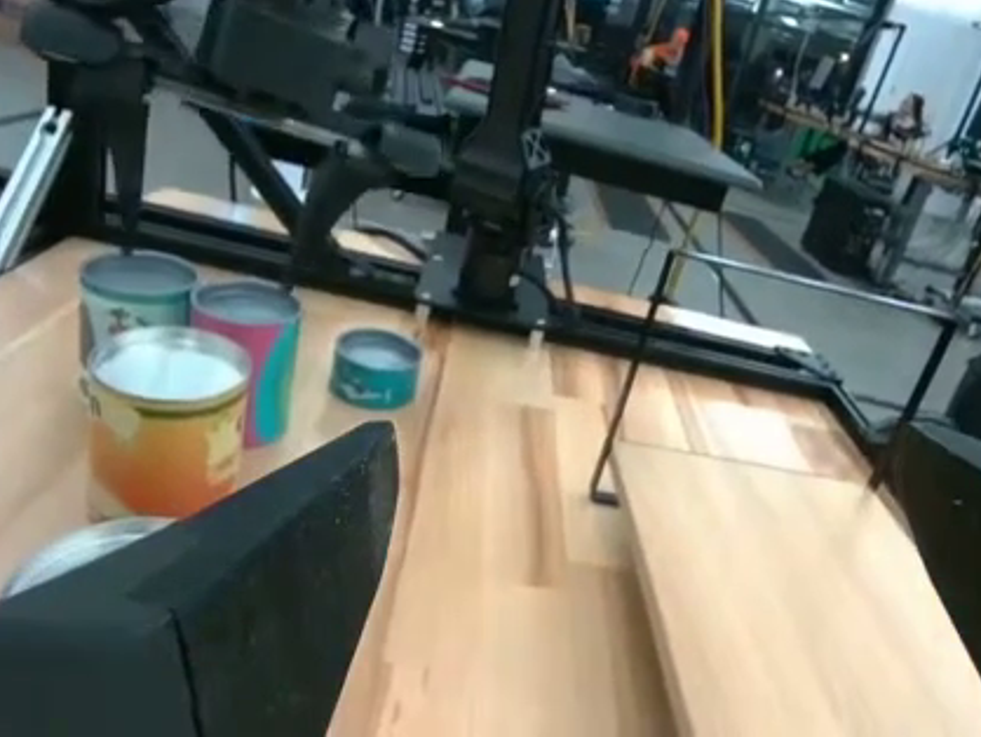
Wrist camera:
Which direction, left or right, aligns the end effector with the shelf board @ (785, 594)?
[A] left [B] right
[B]
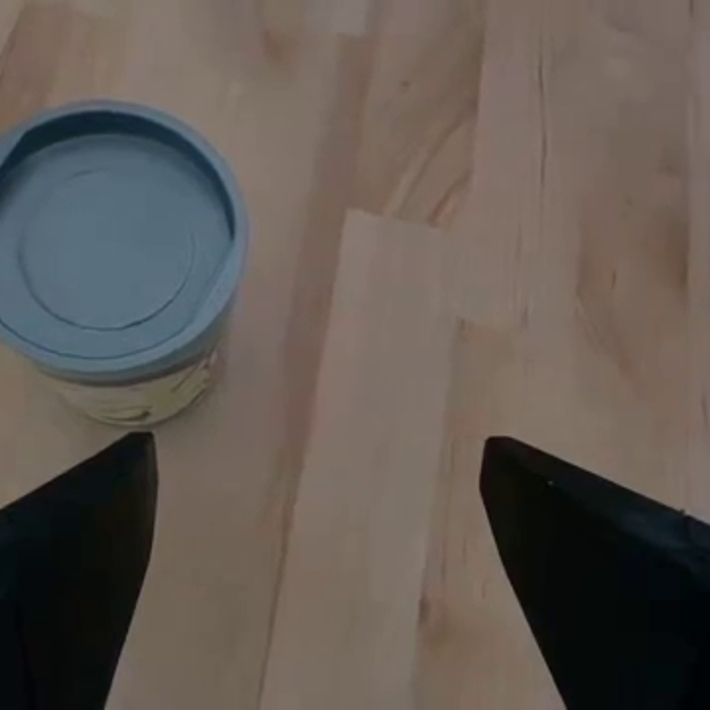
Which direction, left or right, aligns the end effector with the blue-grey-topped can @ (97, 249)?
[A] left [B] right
[A]
